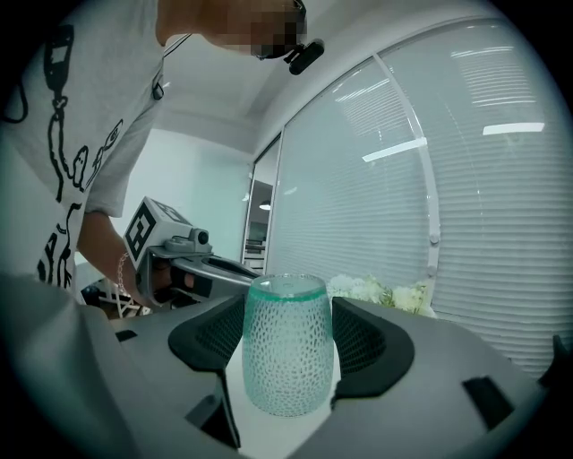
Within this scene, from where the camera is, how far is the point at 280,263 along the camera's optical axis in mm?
960

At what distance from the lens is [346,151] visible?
0.603m

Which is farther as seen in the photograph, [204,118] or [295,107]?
[204,118]

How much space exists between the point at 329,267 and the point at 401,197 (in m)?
0.427

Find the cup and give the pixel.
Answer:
[285,359]

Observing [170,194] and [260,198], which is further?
[260,198]

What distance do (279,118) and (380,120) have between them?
1.180 meters

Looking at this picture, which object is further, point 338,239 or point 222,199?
point 222,199

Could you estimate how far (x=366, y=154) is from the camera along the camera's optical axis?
1.695 feet

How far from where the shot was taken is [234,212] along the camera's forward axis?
1.878 m

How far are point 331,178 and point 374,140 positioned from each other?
283mm

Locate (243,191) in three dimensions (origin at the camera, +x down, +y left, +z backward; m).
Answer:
(-0.584, 0.668, -1.975)

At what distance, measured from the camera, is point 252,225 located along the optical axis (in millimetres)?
2015

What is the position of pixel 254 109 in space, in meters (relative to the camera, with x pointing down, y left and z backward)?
(-2.091, 0.573, -1.867)

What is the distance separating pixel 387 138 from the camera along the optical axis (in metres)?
0.434

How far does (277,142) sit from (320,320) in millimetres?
1511

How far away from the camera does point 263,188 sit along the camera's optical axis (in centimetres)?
206.8

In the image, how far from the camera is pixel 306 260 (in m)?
0.754
